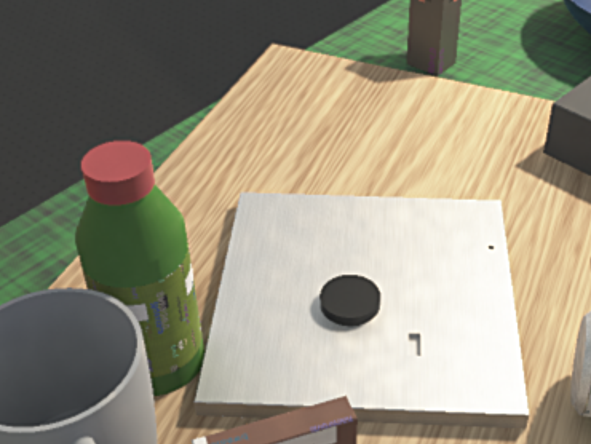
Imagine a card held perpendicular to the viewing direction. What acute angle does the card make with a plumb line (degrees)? About 40°
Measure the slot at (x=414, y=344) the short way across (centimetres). About 0.7 cm
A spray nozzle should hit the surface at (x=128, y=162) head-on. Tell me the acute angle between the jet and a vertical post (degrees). About 0°
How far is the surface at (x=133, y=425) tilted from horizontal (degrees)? About 88°
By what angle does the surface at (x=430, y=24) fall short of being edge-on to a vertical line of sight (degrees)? About 0°
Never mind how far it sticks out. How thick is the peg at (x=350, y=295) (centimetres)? About 3.4 cm
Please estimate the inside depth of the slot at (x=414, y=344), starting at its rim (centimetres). About 0.4 cm
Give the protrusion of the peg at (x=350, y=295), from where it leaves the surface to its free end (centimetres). About 0.7 cm
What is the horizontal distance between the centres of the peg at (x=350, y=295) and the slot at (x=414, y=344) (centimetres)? About 4.5 cm
